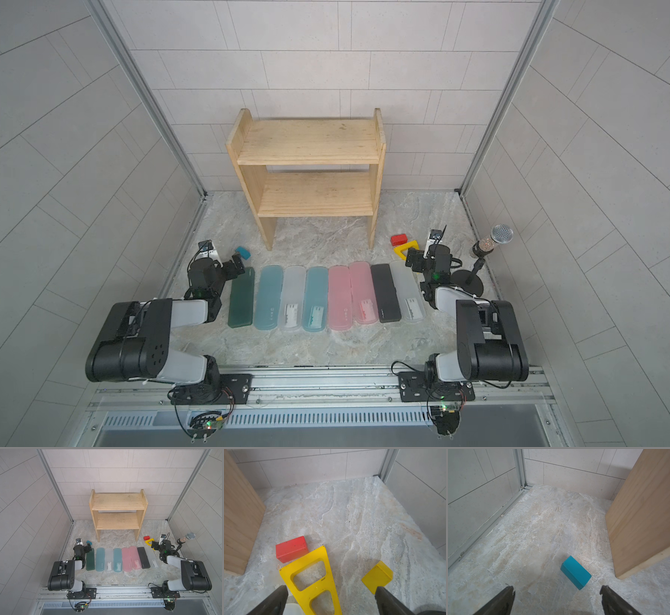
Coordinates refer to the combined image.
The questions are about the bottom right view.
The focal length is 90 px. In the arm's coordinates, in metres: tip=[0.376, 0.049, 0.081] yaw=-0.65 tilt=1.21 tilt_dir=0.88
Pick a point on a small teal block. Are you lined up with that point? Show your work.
Small teal block: at (575, 572)
Spot straight below the gripper: (553, 603)
Error right in the image ≈ 0.036 m
Error up in the image ≈ 0.039 m
Image right, in the arm's axes = (cos(yaw), sin(yaw)) = (cos(-0.65), sin(-0.65)) = (0.796, -0.605)
Image up, in the arm's axes = (-sin(yaw), cos(yaw)) = (0.605, 0.796)
Move = error right · image right + error up · image up = 0.036 · (0.796, -0.605) + 0.039 · (0.605, 0.796) = (0.052, 0.009) m
Target = tip + move = (0.376, 0.049) + (0.052, 0.009) = (0.428, 0.058) m
Length of the move = √(0.052² + 0.009²) = 0.053 m
Lined up (within 0.02 m)? 0.053 ≥ 0.02, so no
